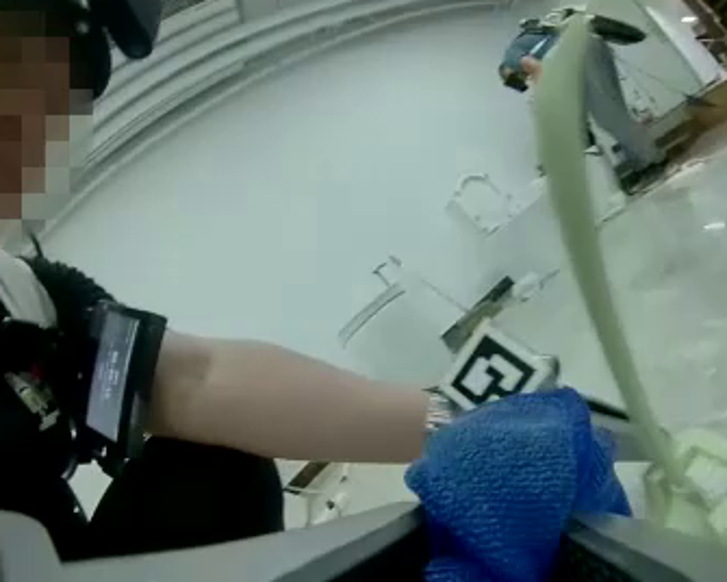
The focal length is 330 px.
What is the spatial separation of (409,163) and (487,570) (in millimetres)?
2614

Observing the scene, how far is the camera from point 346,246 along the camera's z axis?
2.290 metres

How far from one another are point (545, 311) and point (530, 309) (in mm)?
216

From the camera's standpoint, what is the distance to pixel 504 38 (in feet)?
9.411

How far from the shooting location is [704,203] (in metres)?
0.702

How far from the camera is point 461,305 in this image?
2228 mm

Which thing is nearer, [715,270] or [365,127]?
[715,270]

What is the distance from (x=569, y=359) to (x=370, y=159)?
2.150 meters

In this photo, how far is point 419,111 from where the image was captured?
2560 mm

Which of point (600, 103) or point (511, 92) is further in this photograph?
point (511, 92)

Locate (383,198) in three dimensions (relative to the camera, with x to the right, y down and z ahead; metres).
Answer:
(0.119, -0.654, 2.378)

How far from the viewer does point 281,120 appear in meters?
2.466

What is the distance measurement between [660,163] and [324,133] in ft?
7.658

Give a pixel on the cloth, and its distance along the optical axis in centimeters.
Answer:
(502, 496), 6.6 centimeters

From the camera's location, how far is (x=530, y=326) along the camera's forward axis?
1.122 meters

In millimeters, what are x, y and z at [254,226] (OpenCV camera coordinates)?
(-720, -419, 2287)

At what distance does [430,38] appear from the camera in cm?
276.0

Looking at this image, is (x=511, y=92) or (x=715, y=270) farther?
(x=511, y=92)
